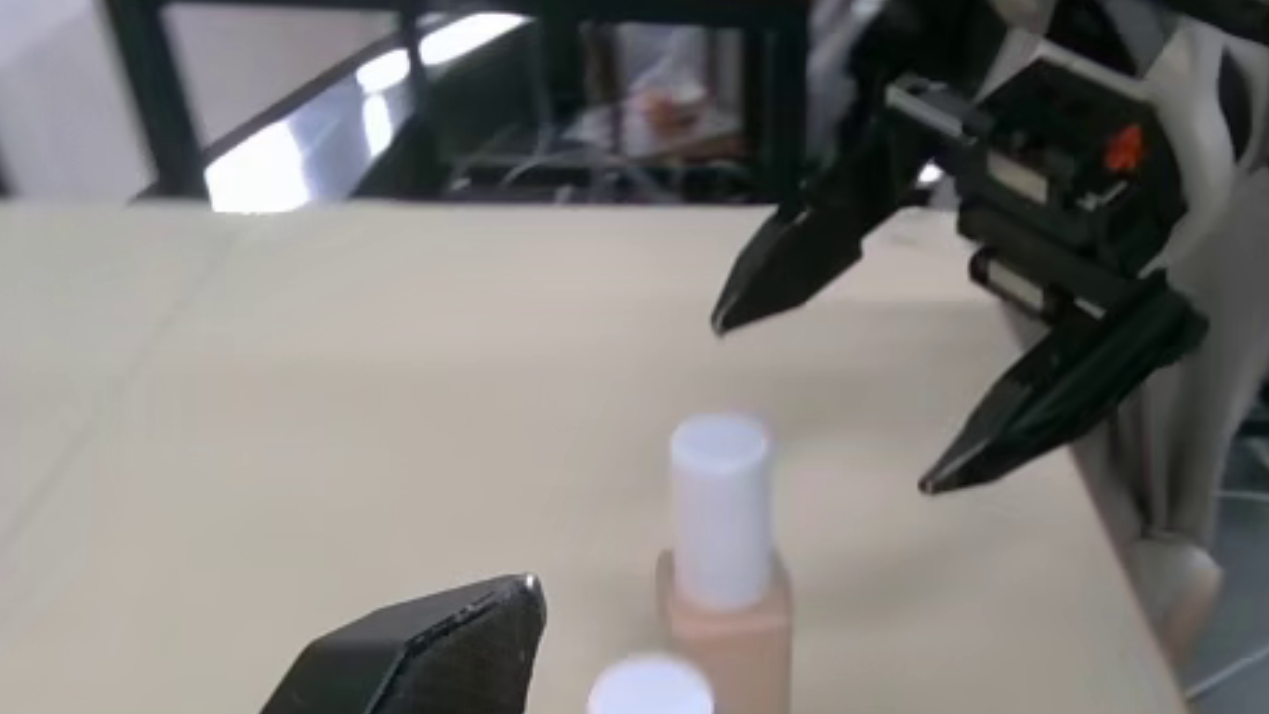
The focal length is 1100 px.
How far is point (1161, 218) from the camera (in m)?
0.266
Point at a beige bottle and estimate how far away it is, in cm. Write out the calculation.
Location: (723, 581)
Opposite edges: (659, 598), (790, 598)
Apparent size = 790 - 659 = 131 px
Physical size ≈ 3.4 cm
Distance from the camera = focal length × physical size / apparent size = 1100 × 3.4 / 131 = 28.5 cm
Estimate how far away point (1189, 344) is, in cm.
27.0
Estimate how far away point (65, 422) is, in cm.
43.9
